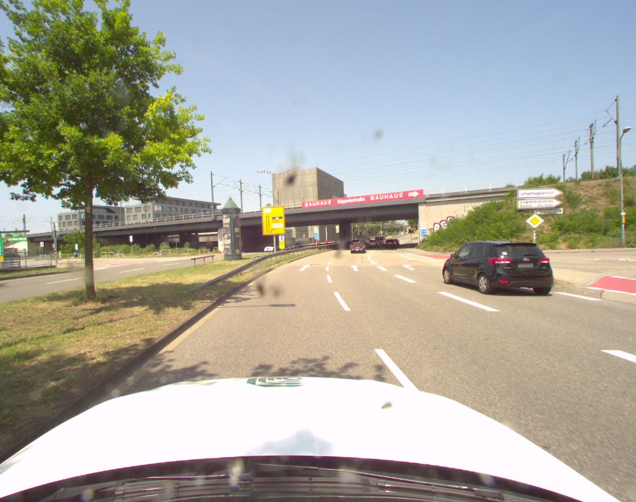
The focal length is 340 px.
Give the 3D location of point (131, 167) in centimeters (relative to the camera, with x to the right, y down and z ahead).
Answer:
(-365, -161, 624)

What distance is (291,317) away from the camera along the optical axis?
7257 mm

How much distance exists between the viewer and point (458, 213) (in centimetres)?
4650

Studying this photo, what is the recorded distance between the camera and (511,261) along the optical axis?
33.5 feet

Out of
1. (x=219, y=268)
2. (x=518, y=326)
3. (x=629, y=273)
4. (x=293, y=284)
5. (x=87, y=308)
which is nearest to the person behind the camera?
(x=518, y=326)

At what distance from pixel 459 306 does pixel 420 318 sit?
6.32ft

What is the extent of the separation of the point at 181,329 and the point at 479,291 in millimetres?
9083

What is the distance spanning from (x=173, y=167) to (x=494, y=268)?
29.4 feet

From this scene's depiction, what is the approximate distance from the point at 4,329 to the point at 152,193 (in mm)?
5593

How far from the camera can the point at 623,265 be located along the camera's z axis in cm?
1912

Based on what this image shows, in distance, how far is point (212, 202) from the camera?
61.8 metres

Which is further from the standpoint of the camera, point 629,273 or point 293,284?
point 629,273

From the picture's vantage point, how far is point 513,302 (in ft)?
31.0

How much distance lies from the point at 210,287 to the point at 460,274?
847 cm

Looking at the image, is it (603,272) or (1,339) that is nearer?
(1,339)

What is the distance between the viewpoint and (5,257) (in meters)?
18.6

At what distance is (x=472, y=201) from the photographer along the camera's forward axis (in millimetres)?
45779

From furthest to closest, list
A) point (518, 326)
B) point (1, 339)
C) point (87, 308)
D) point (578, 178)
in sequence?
point (578, 178)
point (87, 308)
point (518, 326)
point (1, 339)

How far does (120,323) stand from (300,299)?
189 inches

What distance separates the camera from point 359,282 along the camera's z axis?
13919 mm

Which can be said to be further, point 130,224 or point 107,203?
point 130,224

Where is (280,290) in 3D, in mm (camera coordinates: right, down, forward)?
(-1305, 1295, 11283)

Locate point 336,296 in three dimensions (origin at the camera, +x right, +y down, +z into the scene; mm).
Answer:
(454, 1291, 10068)
